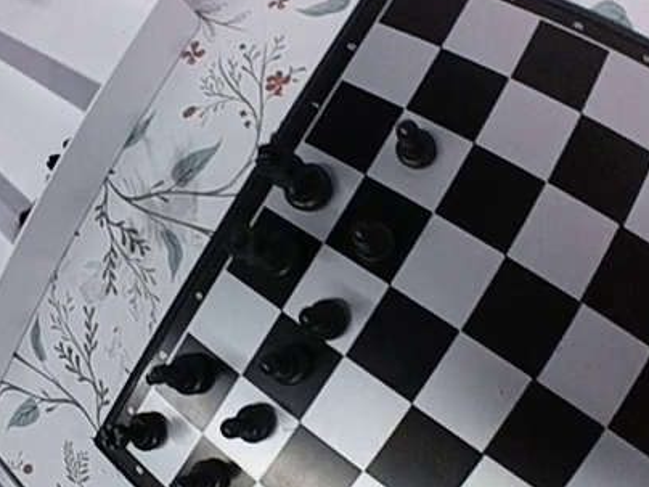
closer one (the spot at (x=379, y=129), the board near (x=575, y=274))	the board near (x=575, y=274)
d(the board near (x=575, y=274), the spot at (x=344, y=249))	0.088 m
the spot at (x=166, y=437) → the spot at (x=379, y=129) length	0.159 m
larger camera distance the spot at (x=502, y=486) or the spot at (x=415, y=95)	the spot at (x=415, y=95)
